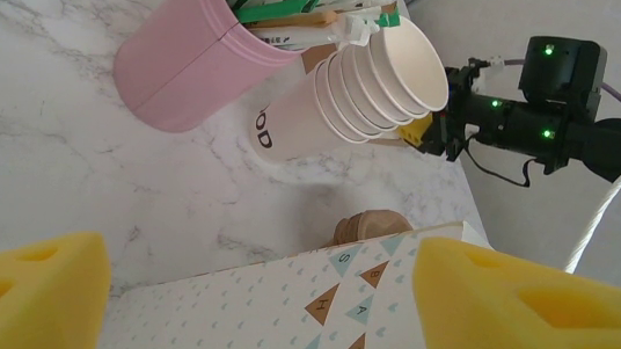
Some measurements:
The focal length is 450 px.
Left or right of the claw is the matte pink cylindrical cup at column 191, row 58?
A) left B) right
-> A)
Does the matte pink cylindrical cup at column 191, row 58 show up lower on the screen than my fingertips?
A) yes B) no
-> B)
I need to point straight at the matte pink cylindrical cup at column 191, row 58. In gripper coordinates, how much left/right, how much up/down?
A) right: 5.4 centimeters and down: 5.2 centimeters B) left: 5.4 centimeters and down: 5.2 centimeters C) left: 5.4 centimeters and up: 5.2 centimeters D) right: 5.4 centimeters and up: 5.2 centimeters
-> B)
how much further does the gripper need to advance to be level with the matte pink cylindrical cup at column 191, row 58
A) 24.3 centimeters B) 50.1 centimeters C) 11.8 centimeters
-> A)
